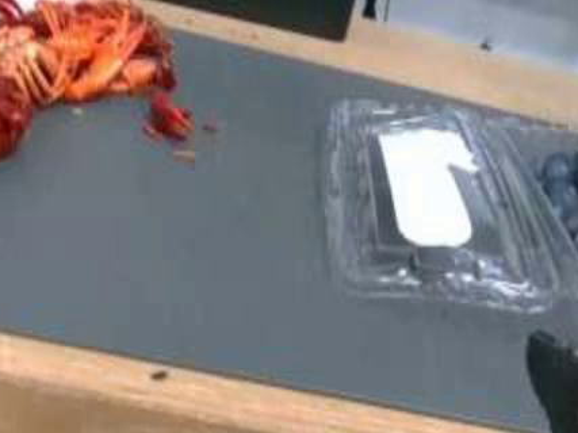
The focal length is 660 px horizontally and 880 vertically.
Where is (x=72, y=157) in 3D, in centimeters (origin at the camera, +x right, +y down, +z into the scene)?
(-11.1, -2.3, 33.1)

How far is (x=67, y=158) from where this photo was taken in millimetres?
328

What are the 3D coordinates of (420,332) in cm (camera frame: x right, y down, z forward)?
(5.5, 3.8, 29.1)

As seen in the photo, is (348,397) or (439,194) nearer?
(348,397)

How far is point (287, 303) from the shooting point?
28.1 cm

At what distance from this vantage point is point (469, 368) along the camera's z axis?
280 millimetres

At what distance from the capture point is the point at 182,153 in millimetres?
374

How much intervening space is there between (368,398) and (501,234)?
130 millimetres

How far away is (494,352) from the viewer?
0.971ft

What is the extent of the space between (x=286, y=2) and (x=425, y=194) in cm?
37.4

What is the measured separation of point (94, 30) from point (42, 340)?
0.789 ft

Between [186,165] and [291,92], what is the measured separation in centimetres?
17.5

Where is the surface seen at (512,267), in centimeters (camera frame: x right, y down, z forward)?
(10.3, 1.9, 32.5)

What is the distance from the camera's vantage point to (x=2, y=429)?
0.205m

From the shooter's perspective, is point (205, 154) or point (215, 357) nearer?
point (215, 357)

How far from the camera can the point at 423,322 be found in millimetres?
298

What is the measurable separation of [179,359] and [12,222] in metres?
0.094

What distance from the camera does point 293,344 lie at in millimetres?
259

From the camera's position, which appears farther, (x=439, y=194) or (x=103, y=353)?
(x=439, y=194)

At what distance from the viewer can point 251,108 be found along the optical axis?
1.530 feet
